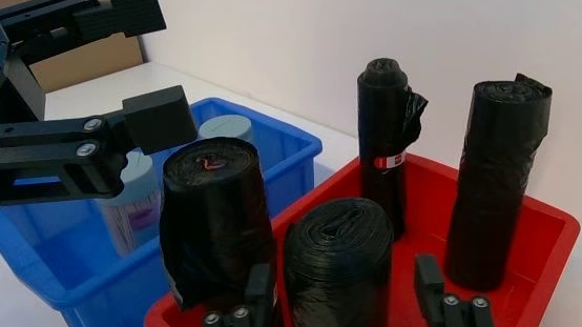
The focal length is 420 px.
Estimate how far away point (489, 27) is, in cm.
36.9
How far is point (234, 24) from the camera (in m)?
0.601
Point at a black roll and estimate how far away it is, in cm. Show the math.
Position in the image: (507, 127)
Edges: (459, 175), (525, 187)
Apparent size = sqrt((525 - 459)^2 + (187 - 175)^2) = 67 px
Physical size: about 4.3 cm
Depth = focal length * physical size / apparent size = 420 * 4.3 / 67 = 27.0 cm
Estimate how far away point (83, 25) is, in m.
0.173
